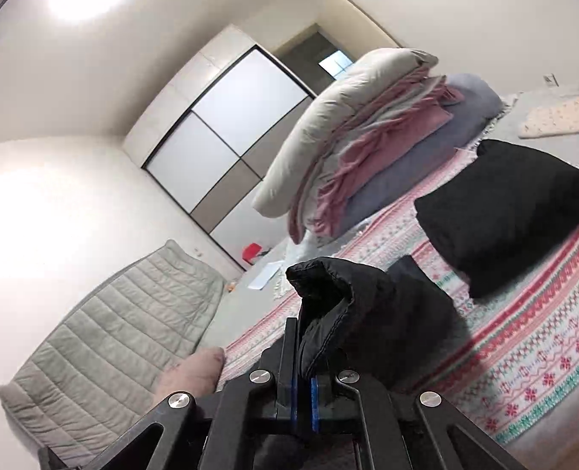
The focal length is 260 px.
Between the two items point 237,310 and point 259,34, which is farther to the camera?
point 259,34

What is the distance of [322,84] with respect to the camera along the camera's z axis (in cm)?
285.1

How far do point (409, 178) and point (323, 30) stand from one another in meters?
2.833

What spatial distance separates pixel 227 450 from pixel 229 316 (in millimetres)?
1427

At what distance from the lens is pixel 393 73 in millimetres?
733

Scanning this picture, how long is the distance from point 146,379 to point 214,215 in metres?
1.942

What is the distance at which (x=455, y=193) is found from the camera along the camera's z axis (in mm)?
473

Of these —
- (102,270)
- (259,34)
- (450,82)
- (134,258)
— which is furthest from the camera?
(259,34)

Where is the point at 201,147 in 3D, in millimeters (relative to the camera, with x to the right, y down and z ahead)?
(-892, -894, 2461)

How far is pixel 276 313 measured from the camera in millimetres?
932

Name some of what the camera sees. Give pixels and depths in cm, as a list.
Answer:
- stacked bedding (363, 136): 82.0 cm
- black folded garment (504, 212): 30.4 cm

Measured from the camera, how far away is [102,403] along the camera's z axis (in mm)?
679

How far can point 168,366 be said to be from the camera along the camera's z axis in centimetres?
106.3

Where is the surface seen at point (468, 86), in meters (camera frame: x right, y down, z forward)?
(0.664, -0.591, 0.710)

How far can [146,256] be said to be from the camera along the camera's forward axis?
5.447ft

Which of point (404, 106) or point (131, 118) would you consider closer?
point (404, 106)

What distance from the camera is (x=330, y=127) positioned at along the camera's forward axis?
85.1cm

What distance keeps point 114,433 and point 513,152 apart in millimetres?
1488
